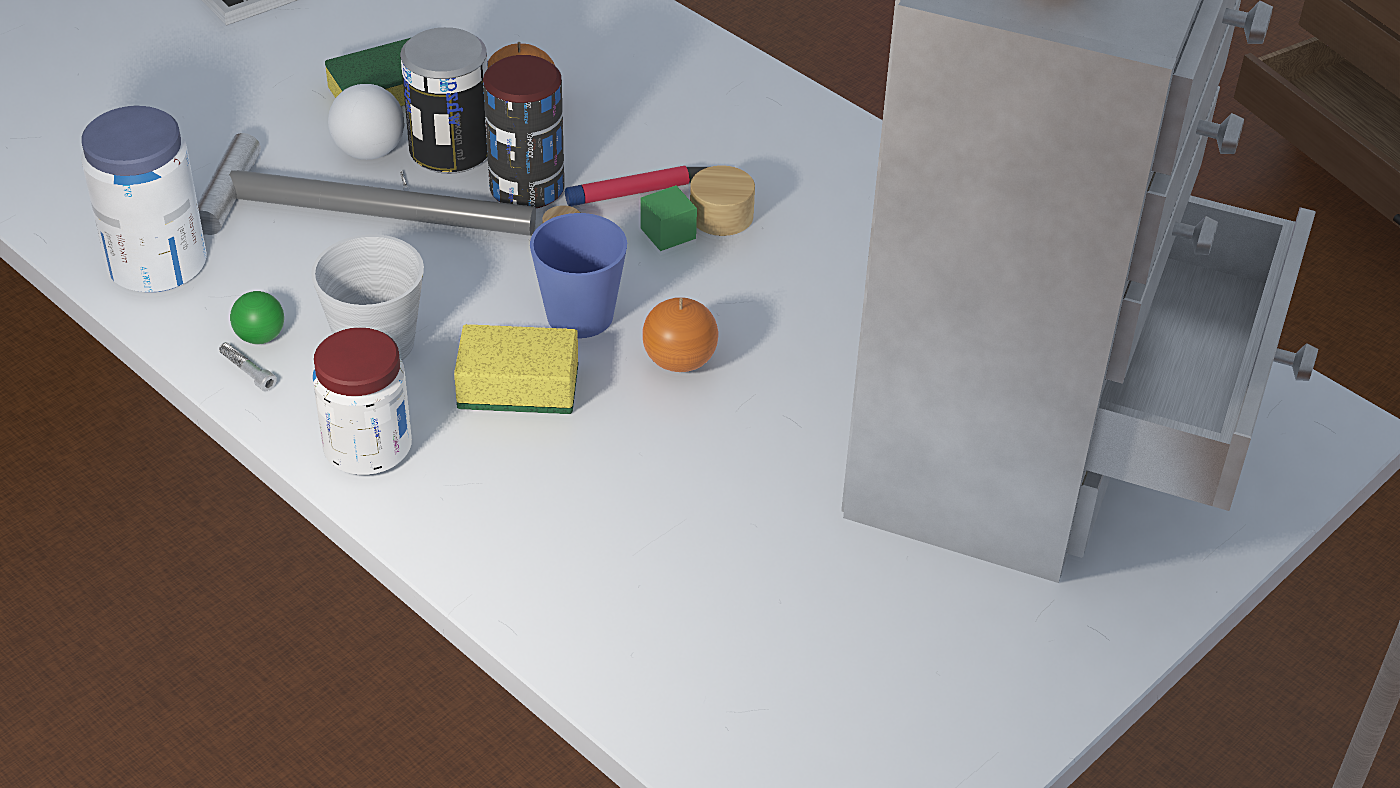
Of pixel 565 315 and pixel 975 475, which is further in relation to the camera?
pixel 565 315

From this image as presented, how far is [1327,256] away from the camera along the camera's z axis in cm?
290.0

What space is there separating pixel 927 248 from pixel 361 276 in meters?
0.529

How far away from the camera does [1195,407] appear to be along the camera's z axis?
150.5cm

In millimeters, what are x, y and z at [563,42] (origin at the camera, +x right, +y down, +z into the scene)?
(-131, -337, 1992)

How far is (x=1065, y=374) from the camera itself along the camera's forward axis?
138.3cm

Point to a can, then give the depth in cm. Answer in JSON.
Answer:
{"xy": [445, 99], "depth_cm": 178.2}

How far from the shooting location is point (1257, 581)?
1523 millimetres

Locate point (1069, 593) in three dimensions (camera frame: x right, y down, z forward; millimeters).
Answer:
(269, 145, 1511)

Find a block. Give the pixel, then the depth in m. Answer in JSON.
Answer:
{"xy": [668, 218], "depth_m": 1.753}

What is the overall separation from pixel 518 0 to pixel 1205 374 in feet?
2.750

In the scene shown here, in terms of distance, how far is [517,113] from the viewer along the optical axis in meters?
1.733

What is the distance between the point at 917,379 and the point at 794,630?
0.661 feet

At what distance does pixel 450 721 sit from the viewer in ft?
7.519

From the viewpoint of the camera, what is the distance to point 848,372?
167.2 centimetres

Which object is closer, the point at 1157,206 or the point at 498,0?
the point at 1157,206

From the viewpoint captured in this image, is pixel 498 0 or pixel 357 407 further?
pixel 498 0

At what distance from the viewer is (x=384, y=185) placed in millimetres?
1829

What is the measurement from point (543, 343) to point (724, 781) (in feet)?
1.346
